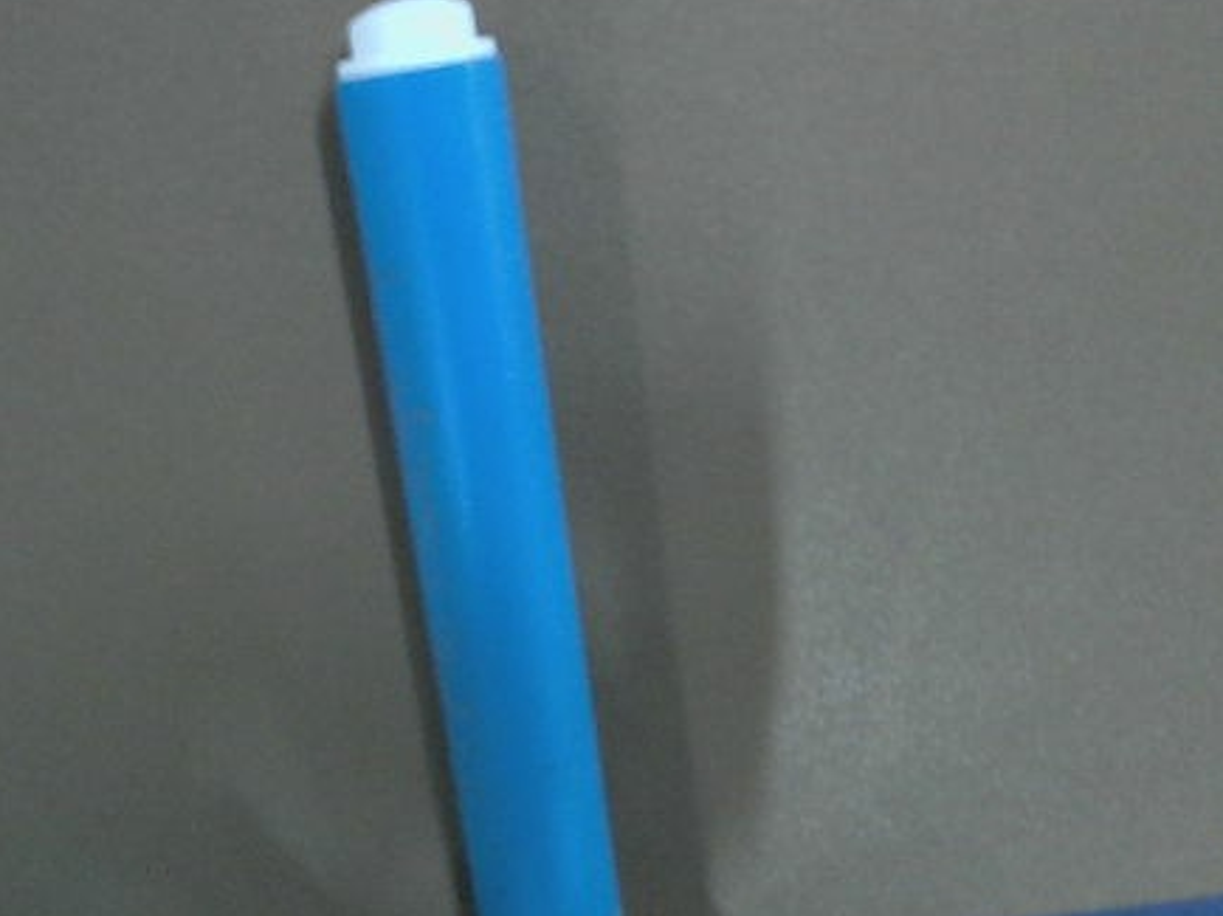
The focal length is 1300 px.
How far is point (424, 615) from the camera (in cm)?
14.2
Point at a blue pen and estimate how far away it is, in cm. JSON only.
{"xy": [424, 94], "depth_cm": 11.8}
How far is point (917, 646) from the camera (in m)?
0.147
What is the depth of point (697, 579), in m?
0.143
